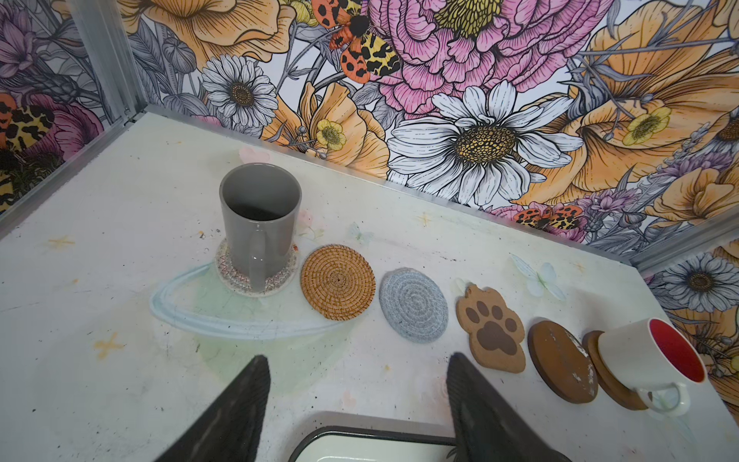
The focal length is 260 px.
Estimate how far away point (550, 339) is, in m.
0.417
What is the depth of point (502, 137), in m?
0.474
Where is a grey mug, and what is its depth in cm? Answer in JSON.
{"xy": [259, 224], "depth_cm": 24.9}
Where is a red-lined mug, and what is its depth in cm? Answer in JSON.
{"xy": [648, 355], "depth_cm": 36.9}
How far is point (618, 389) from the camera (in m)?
0.403
